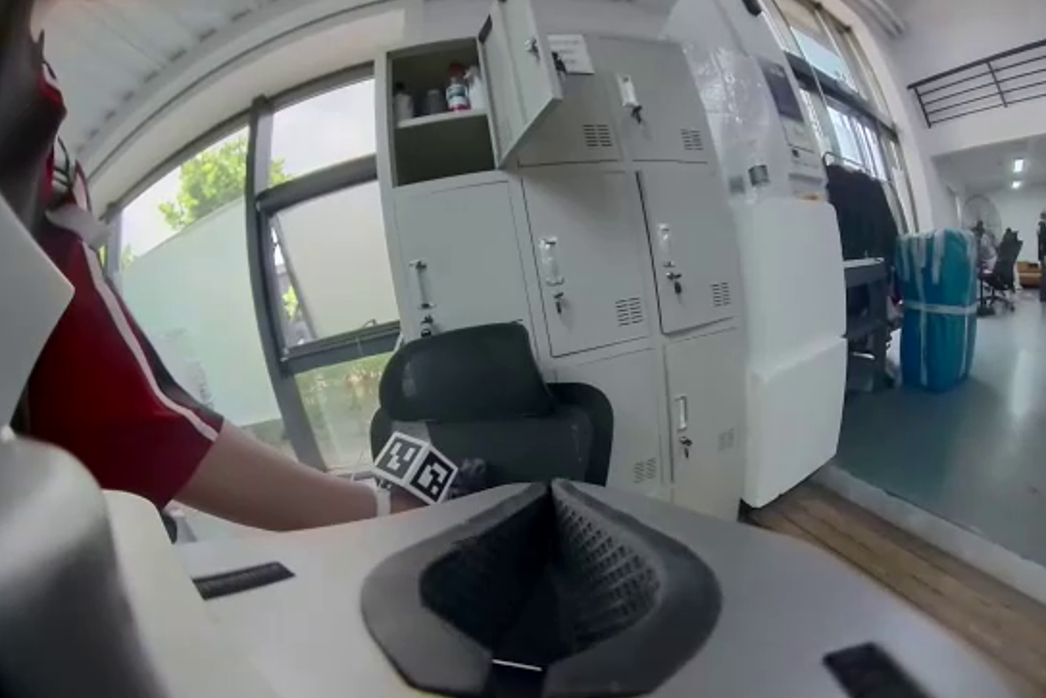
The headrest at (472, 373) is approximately 6.8 inches in width.
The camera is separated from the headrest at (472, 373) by 20.4 inches.
